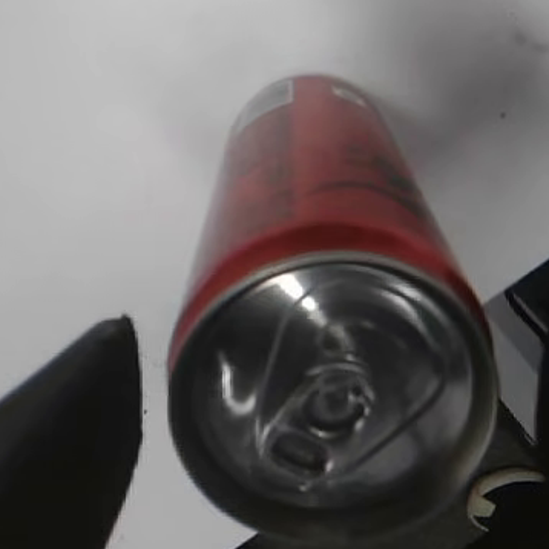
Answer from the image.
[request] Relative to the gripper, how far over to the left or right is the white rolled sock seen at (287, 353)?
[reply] The camera can't see the white rolled sock from here.
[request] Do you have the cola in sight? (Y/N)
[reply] Y
